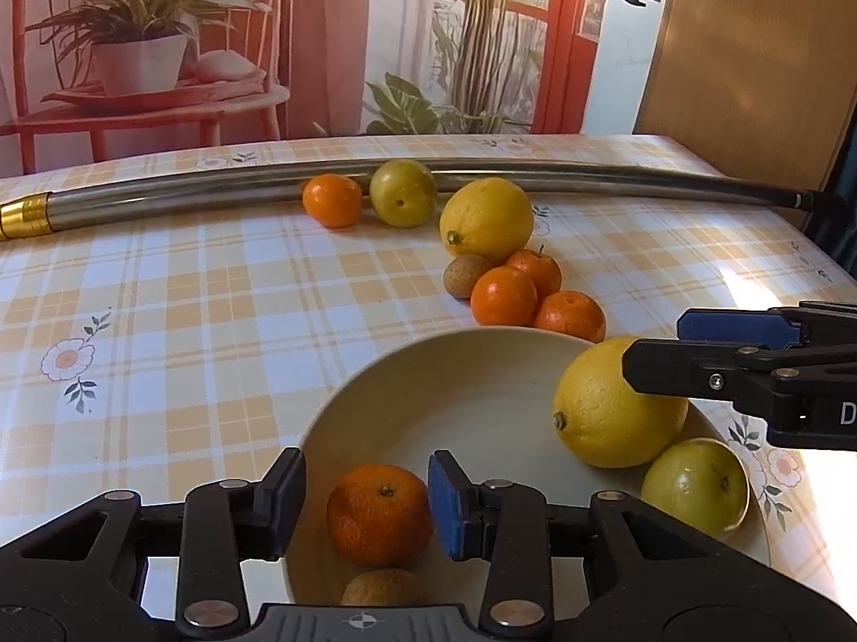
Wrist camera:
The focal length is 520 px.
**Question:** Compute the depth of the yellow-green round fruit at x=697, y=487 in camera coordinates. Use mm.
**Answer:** Approximately 158 millimeters

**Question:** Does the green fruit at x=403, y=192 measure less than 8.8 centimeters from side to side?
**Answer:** Yep

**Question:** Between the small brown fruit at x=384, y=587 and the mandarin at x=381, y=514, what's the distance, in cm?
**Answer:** Approximately 2.3 centimeters

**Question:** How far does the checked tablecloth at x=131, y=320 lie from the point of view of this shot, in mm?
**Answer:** Approximately 267 millimeters

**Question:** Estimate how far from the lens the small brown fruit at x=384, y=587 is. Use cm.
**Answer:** Approximately 14.6 centimeters

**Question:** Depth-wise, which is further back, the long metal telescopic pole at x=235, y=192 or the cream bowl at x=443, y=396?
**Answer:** The long metal telescopic pole

